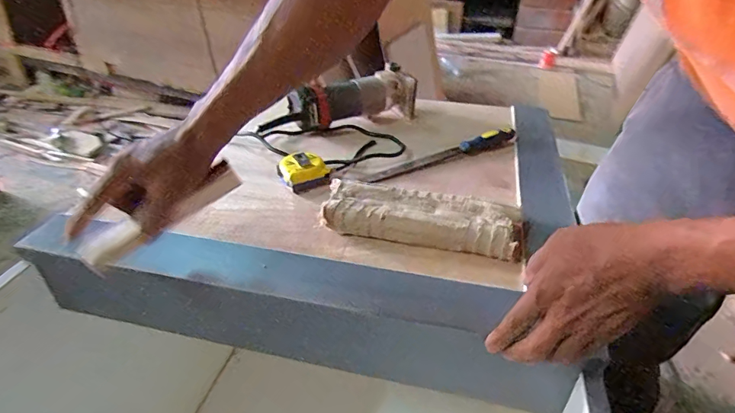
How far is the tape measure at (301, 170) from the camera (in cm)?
64.9
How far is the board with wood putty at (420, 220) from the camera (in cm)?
54.6
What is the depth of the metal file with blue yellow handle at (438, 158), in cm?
70.2
